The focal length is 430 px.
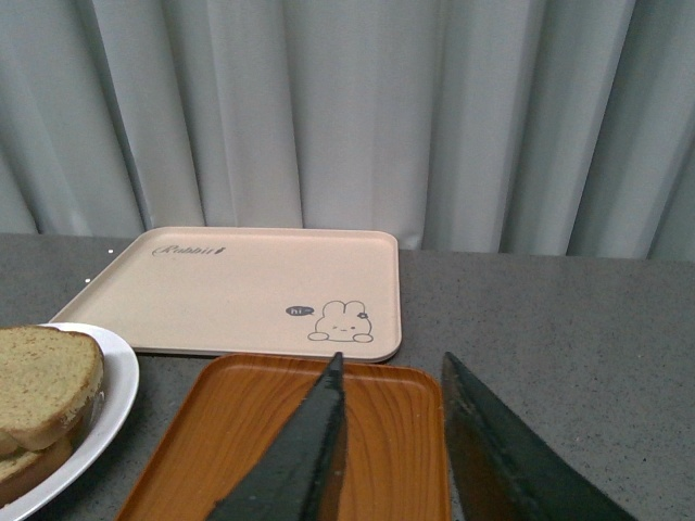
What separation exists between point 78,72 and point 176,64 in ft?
0.384

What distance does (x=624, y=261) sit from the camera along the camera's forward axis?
59.2 cm

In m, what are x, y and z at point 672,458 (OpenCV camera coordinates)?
(0.251, 0.149, 0.332)

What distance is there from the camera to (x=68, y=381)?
12.65 inches

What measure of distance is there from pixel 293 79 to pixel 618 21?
14.42 inches

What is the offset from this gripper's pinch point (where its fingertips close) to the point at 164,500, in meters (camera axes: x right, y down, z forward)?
(-0.138, 0.144, 0.203)

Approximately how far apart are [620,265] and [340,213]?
1.276 ft

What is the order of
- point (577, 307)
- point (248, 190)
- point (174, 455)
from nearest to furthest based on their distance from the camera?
point (174, 455) < point (577, 307) < point (248, 190)

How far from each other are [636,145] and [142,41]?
61.6cm

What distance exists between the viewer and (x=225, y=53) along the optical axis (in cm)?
49.8

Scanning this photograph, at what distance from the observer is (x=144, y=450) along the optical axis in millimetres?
343

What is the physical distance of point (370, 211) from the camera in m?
0.611

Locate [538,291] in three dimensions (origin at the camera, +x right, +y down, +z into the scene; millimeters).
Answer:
(234, 31, 529)

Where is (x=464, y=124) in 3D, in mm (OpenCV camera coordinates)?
(146, -178, 540)

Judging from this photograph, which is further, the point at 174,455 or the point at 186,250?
the point at 186,250

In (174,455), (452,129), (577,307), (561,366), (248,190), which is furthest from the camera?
(248,190)

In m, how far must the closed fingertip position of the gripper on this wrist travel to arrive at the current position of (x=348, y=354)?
0.340

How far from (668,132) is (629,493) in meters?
0.430

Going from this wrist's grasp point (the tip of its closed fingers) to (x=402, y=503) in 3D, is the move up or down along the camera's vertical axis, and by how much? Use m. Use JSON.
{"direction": "down", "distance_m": 0.144}

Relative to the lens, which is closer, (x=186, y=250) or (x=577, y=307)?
(x=577, y=307)

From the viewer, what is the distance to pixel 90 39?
52.1 centimetres

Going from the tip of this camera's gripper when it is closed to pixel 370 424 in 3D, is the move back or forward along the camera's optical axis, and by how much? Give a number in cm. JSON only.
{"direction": "forward", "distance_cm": 25.6}

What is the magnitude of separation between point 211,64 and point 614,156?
0.524 metres

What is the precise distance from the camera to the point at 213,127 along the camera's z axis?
1.856 ft

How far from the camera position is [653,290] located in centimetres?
52.9

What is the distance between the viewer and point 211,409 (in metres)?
0.372

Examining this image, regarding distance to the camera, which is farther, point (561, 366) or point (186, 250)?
point (186, 250)
